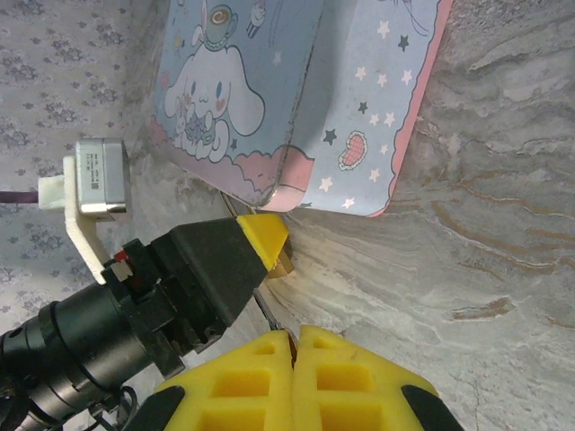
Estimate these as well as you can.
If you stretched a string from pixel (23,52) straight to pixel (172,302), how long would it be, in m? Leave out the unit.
0.668
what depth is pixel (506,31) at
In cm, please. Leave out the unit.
14.1
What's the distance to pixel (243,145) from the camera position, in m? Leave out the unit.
0.151
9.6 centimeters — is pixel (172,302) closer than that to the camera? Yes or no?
no
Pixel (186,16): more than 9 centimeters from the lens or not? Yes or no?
yes
